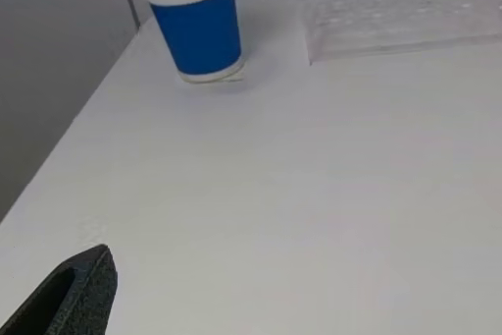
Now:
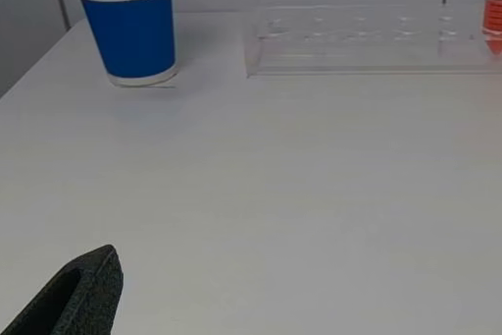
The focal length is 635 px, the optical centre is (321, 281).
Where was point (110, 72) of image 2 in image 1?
[180, 70]
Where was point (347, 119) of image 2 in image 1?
[410, 99]
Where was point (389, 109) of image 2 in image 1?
[452, 85]
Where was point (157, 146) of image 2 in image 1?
[229, 142]
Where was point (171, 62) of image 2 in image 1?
[237, 55]
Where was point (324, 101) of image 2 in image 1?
[386, 83]
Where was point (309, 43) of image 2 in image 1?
[369, 23]
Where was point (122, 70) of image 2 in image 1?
[191, 68]
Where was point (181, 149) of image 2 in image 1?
[252, 143]
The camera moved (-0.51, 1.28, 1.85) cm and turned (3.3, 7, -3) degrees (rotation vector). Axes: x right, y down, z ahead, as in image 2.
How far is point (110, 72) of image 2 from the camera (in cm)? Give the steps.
Same point in image 1: (180, 70)
Lens distortion: small
Corrected for the turn = (180, 70) rotated by (-3.3, -7, 3) degrees = (110, 94)
Shift in y = 94 - 72 = 22 px
Pixels from centre = 94 - 281 = -187 px
Depth = (focal length * move down - pixels from centre * move ahead) / shift = (635 * 1.28 - (-187) * 1.85) / 22 = (812.8 - (-345.95)) / 22 = 1158.75 / 22 = 52.7 cm
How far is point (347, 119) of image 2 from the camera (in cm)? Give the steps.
Same point in image 1: (410, 99)
Lens distortion: small
Corrected for the turn = (410, 99) rotated by (-3.3, -7, 3) degrees = (339, 142)
Shift in y = 142 - 119 = 23 px
Pixels from centre = 142 - 281 = -139 px
Depth = (focal length * move down - pixels from centre * move ahead) / shift = (635 * 1.28 - (-139) * 1.85) / 23 = (812.8 - (-257.15)) / 23 = 1069.95 / 23 = 46.5 cm
